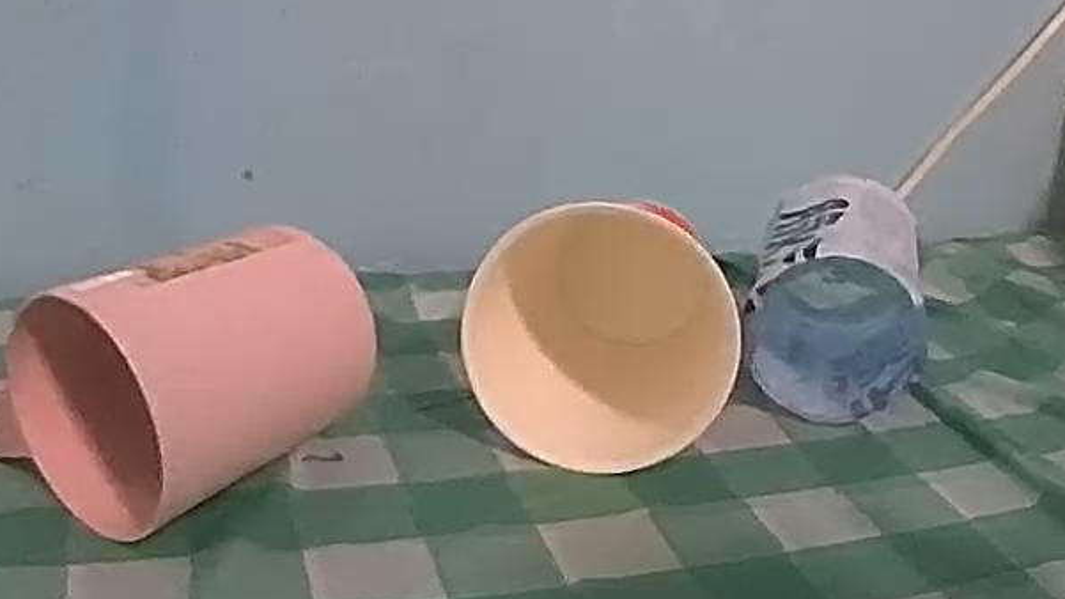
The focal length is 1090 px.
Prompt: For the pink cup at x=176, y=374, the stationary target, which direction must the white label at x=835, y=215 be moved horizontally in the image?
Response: left

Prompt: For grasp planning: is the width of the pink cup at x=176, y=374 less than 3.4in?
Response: yes

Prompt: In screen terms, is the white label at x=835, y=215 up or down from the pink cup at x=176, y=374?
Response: up

